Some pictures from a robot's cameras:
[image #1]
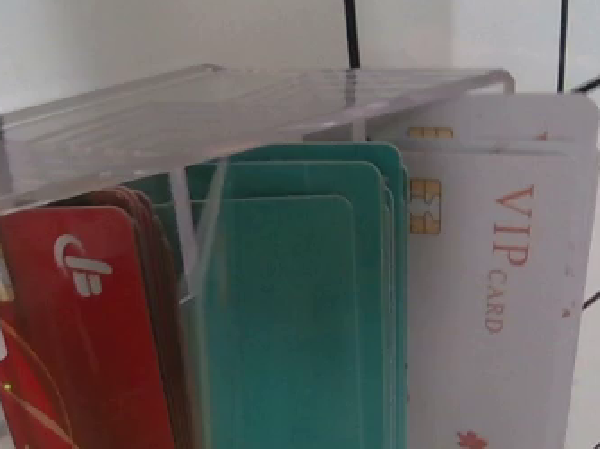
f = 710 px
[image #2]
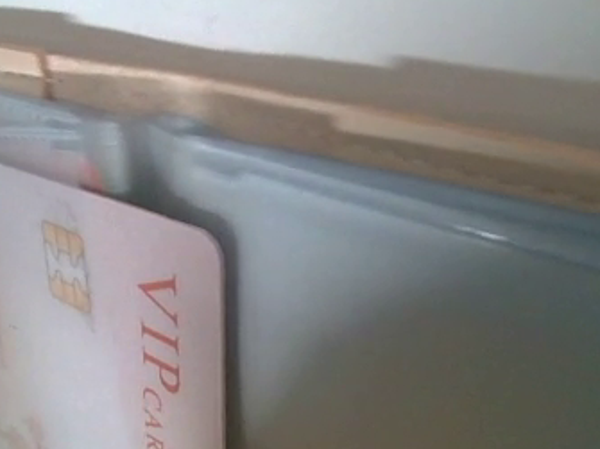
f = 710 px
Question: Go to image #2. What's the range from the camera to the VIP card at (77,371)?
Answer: Looks like 3.8 in.

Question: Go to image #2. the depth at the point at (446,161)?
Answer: Around 2.6 in.

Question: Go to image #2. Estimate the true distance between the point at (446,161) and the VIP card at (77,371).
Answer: ~2.4 in

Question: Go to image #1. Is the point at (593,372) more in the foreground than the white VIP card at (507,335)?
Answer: no

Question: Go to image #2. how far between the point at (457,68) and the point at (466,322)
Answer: Somewhere around 0.9 in.

